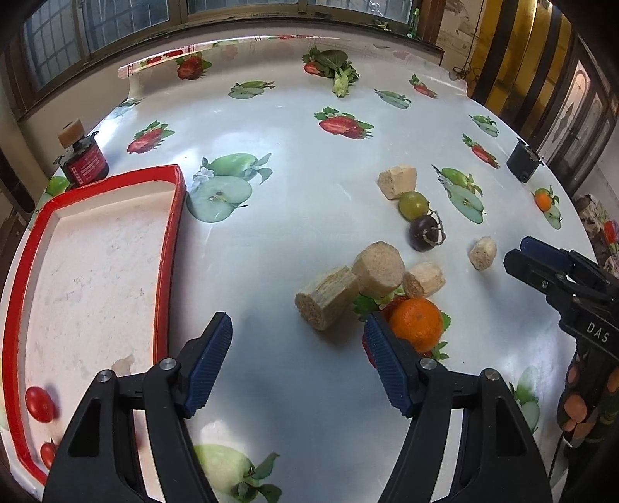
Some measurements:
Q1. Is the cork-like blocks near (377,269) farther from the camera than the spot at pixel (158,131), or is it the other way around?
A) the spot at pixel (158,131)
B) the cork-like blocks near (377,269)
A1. A

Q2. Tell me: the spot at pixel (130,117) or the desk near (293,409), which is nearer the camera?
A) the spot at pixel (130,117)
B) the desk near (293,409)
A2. B

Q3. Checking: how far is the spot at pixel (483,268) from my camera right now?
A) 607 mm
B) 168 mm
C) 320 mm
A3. B

